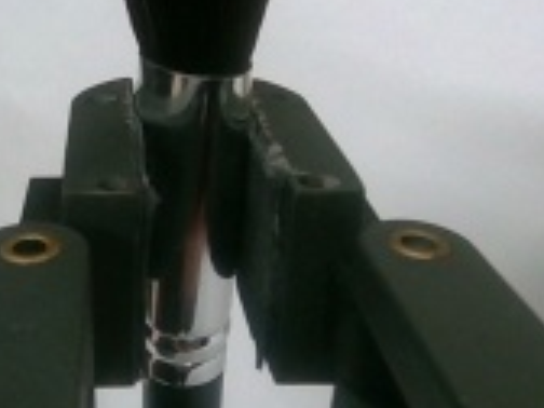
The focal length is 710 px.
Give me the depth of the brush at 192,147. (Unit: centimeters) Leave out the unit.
9.4

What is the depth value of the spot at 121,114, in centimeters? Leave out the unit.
9.7

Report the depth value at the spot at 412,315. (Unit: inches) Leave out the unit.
2.7

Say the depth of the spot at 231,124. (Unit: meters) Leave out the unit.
0.095

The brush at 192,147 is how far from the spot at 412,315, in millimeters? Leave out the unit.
38

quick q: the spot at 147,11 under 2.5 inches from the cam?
No

